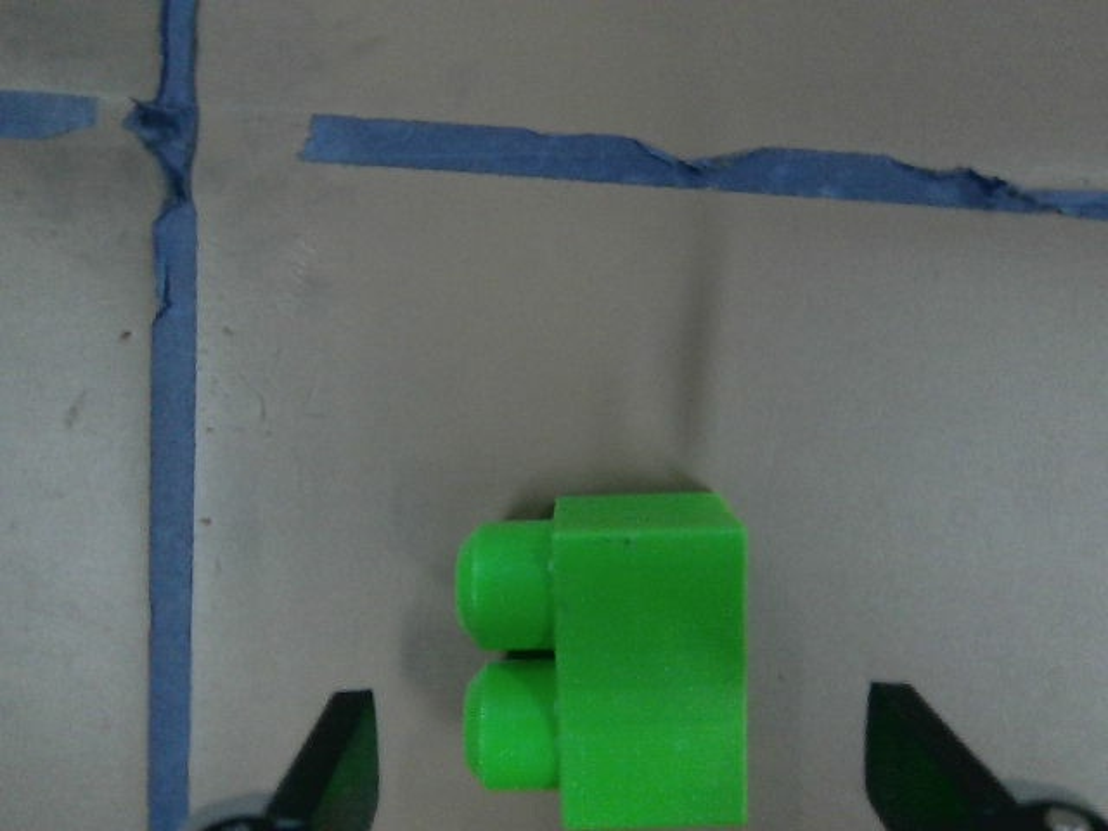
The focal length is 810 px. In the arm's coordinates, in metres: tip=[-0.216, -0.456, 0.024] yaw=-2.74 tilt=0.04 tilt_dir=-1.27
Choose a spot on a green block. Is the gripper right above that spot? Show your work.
Green block: pixel (629, 584)
Spot straight below the gripper: (616, 705)
Offset right in the image ≈ 0.003 m
Offset up in the image ≈ 0.025 m
Image right, in the arm's axes = (cos(yaw), sin(yaw)) = (cos(-2.74), sin(-2.74)) = (-0.920, -0.391)
Image up, in the arm's axes = (-sin(yaw), cos(yaw)) = (0.391, -0.920)
Move = offset right × image right + offset up × image up = 0.003 × (-0.920, -0.391) + 0.025 × (0.391, -0.920) = (0.007, -0.024) m
New position = tip + move = (-0.216, -0.456) + (0.007, -0.024) = (-0.209, -0.480) m
Length of the move = √(0.007² + (-0.024)²) = 0.025 m
Lined up (within 0.02 m)? 0.025 ≥ 0.02, so no
